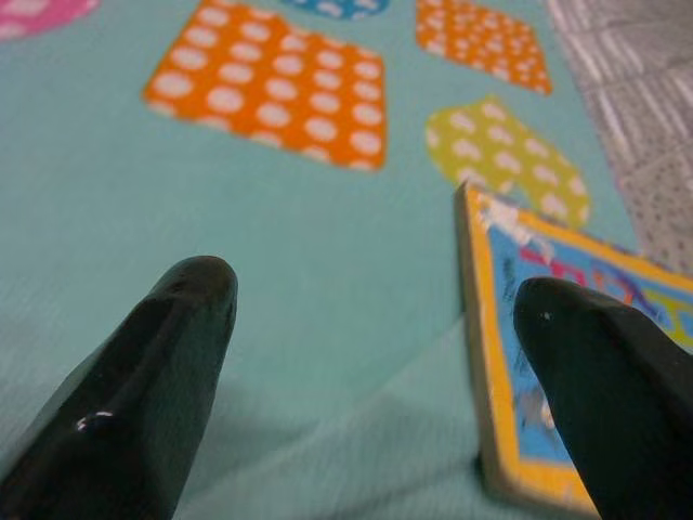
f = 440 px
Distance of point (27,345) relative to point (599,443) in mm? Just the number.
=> 166
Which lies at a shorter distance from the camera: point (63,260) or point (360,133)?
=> point (63,260)
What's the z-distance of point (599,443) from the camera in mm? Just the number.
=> 73
